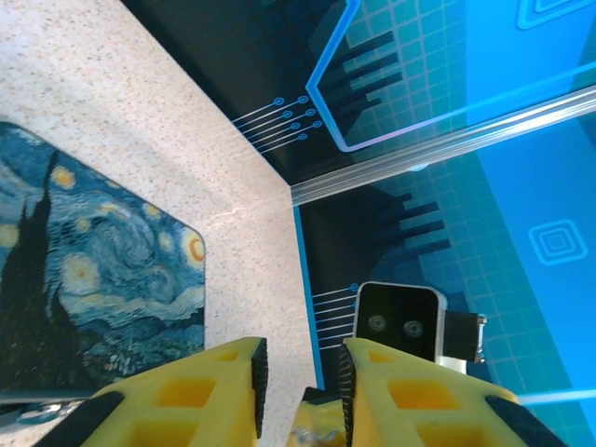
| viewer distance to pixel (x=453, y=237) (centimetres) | 72.7 |
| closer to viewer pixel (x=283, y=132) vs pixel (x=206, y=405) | pixel (x=206, y=405) |
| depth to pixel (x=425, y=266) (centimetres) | 73.0 |
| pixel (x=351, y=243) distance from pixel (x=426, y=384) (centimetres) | 74.8 |
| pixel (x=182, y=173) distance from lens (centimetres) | 45.0 |
